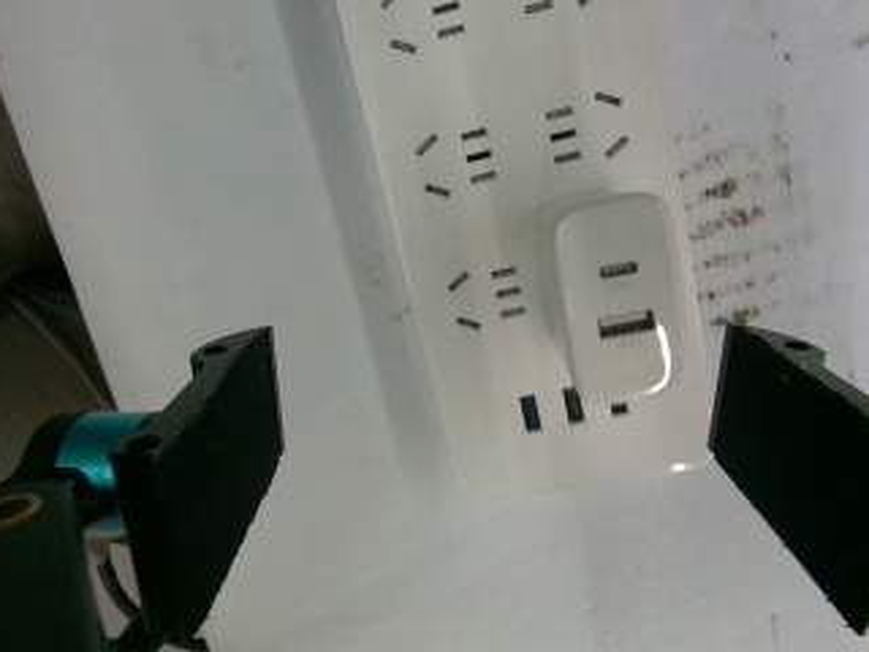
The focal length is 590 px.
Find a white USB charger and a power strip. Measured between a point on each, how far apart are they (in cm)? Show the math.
White USB charger: pixel (612, 292), depth ≈ 17.3 cm
Power strip: pixel (511, 205), depth ≈ 17.8 cm
Offset across the image ≈ 3.9 cm
Depth offset = 17.8 − 17.3 = 0.5 cm
Total distance = √(offset across the image² + depth offset²) = √(3.9² + 0.5²) = 3.9 cm
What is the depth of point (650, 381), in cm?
17.9
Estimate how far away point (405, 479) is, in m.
0.233
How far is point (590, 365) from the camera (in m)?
0.176
